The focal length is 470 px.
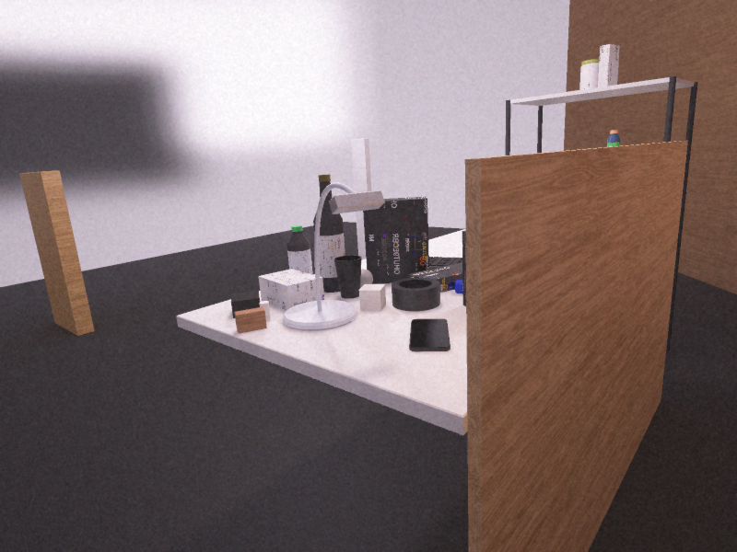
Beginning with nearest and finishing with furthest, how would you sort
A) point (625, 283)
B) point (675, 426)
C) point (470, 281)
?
point (470, 281), point (625, 283), point (675, 426)

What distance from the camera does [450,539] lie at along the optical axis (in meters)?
1.174

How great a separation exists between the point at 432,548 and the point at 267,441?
71.5cm

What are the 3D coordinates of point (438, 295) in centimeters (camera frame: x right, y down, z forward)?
(15.7, 4.5, 105.1)

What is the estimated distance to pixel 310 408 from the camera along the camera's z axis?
1842 mm

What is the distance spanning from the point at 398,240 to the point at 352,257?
14.2 centimetres

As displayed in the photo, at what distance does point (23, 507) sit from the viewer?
1.385m

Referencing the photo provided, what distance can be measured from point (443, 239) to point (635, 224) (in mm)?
844

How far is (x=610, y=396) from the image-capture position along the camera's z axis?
1101 mm

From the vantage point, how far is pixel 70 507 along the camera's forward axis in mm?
1372

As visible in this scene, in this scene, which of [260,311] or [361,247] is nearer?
[260,311]

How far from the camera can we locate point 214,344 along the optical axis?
8.413 ft

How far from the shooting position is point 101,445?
1.674 metres

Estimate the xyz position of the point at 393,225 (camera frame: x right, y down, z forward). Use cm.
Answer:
(6.7, -13.3, 123.5)

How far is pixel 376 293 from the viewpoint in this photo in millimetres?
1041

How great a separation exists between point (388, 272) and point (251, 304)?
38.8 centimetres

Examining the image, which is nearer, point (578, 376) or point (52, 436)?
point (578, 376)
